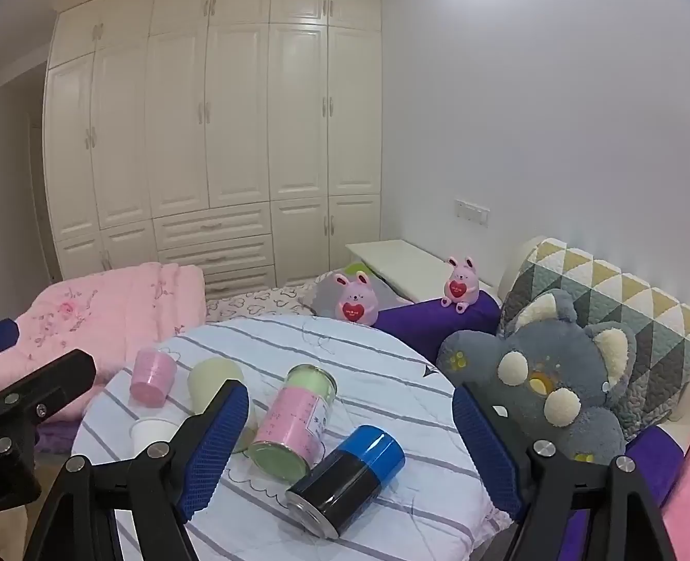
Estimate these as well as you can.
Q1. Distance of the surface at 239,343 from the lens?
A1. Depth: 21 inches.

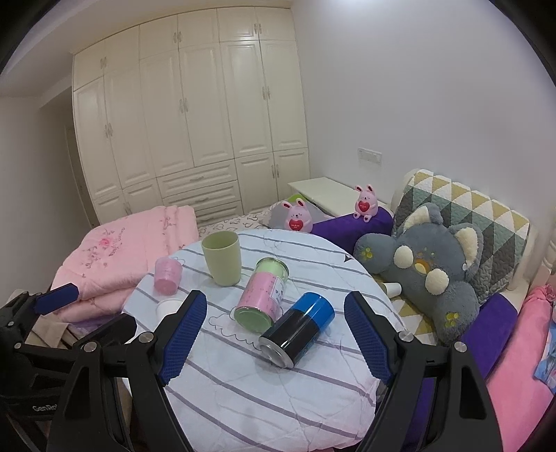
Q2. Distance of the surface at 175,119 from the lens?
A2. Depth: 64 inches.

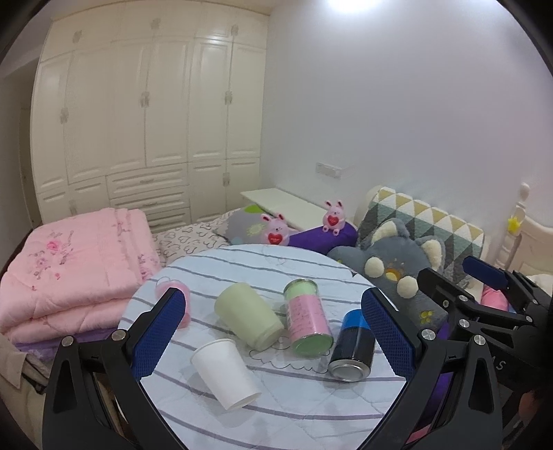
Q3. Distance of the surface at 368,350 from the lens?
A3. Depth: 10 inches.

